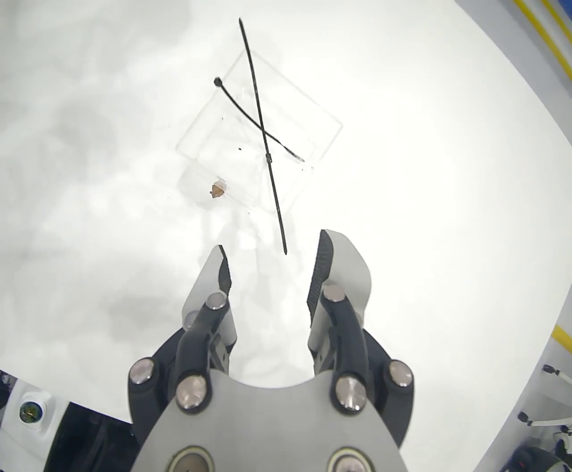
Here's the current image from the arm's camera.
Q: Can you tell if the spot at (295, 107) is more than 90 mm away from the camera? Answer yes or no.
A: Yes
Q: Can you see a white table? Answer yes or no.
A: Yes
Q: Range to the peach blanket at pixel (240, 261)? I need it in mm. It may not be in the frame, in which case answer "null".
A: null
